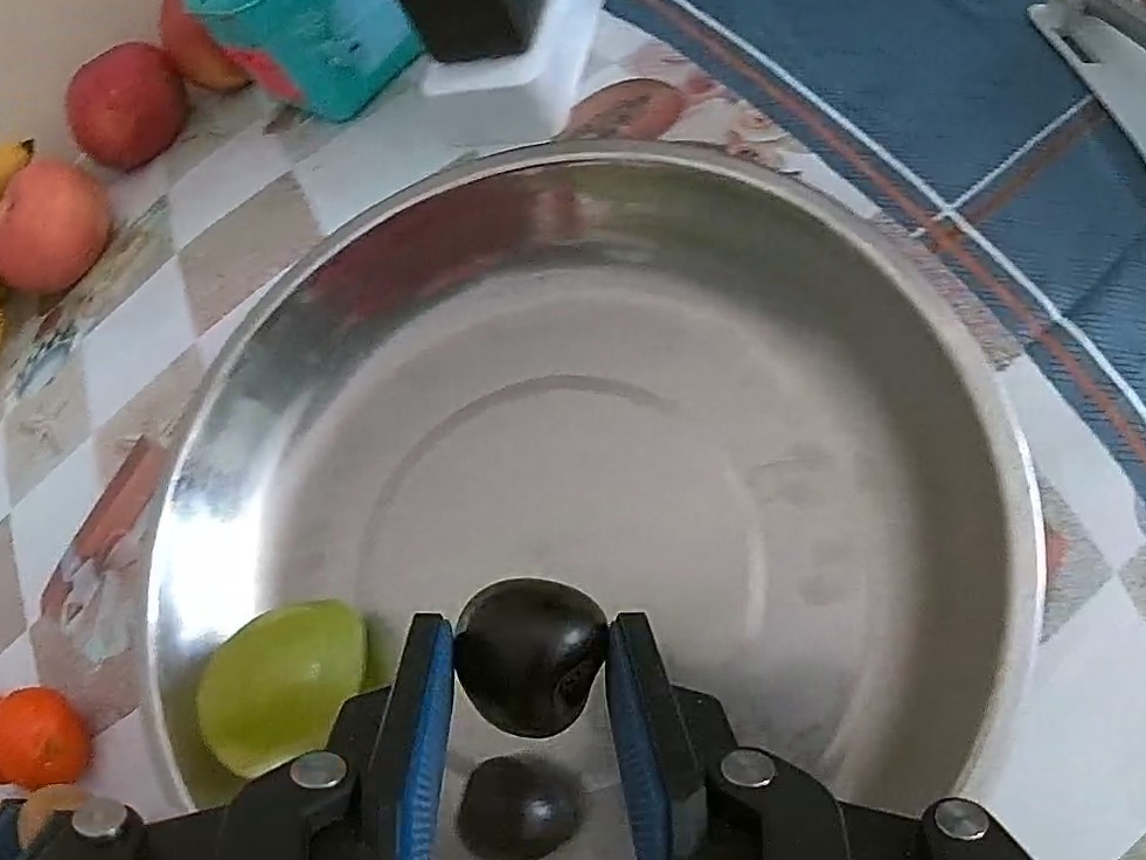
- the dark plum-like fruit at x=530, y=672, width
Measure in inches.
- That'd be about 1.0 in.
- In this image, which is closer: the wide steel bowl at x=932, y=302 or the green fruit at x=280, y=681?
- The wide steel bowl is closer.
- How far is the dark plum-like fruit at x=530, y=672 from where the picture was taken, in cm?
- Around 11.4 cm.
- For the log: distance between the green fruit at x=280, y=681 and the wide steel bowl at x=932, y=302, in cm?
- About 18.0 cm.
